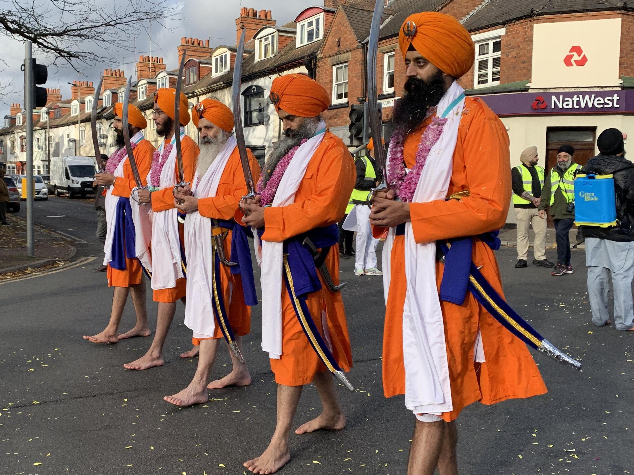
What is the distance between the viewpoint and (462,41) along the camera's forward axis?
268cm

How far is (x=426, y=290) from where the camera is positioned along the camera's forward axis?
2579 millimetres

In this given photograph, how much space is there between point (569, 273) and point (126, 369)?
747cm

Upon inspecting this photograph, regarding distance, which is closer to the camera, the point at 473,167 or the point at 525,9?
the point at 473,167

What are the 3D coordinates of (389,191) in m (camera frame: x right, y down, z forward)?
(0.28, -0.18, 2.66)

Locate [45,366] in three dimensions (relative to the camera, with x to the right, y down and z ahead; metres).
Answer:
(-2.13, 1.01, 5.24)

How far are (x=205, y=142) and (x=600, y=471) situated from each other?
3.01m

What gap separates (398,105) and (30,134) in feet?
35.2

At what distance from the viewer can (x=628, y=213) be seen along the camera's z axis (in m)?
6.60

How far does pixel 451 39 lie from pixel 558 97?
736 inches

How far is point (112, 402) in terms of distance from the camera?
4408mm

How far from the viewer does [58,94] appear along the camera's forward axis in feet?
218

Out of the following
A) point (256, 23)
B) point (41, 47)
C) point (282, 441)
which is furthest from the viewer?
point (256, 23)

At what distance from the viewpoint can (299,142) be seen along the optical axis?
3583 mm

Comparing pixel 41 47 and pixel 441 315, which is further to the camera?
pixel 41 47

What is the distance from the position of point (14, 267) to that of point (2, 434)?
7491 mm

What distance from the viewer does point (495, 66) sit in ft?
70.2

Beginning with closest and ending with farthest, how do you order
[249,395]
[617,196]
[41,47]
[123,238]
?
[249,395]
[123,238]
[617,196]
[41,47]

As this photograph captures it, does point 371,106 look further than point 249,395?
No

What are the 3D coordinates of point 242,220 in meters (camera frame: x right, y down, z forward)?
(-0.41, -0.09, 3.65)

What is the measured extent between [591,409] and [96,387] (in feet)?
10.9

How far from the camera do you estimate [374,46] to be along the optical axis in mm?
2611

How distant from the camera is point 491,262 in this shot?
2647mm
